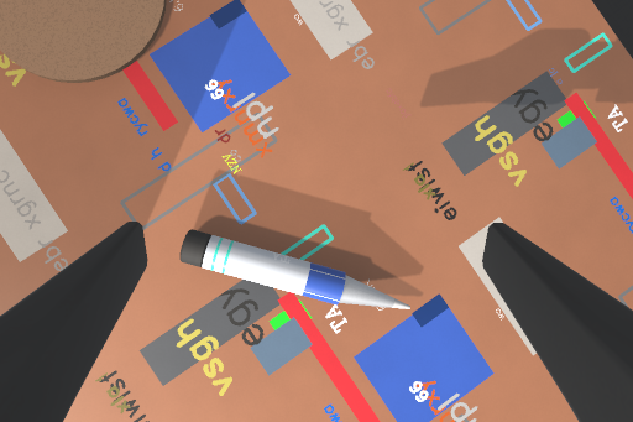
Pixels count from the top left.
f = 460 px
In end-effector coordinates, the vertical delta from the gripper's pointing axis to the marker is six centimetres down.
With respect to the fingers, the marker is located on the left.
The axial distance from the jaws to the marker is eight centimetres.
The gripper, to aim squarely at point (252,62), must move in the image up.
The arm's lateral step to align the jaws with point (252,62) is three centimetres left.
The camera is separated from point (252,62) by twenty-three centimetres.
